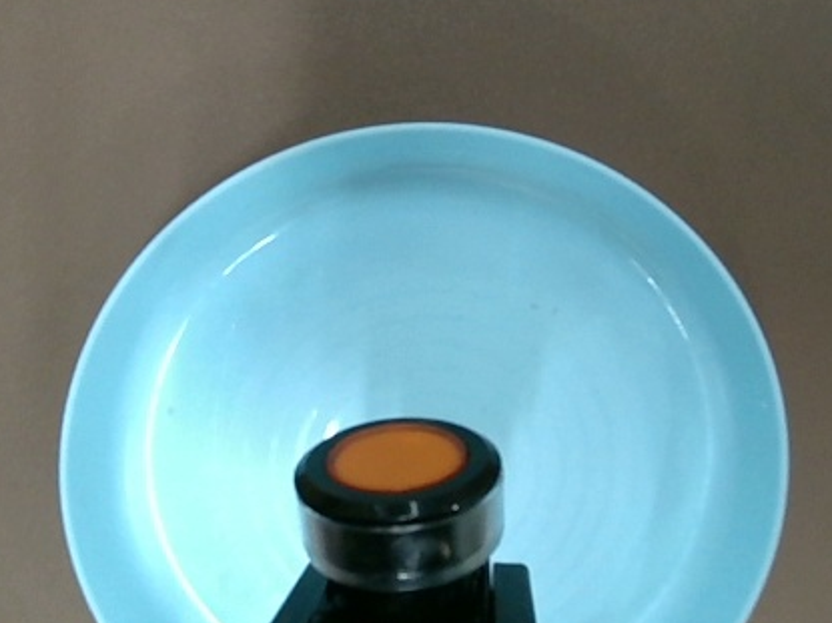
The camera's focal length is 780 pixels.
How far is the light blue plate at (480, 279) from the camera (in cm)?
19.7
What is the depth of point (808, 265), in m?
0.216
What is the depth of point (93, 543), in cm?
20.2
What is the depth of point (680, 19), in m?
0.201
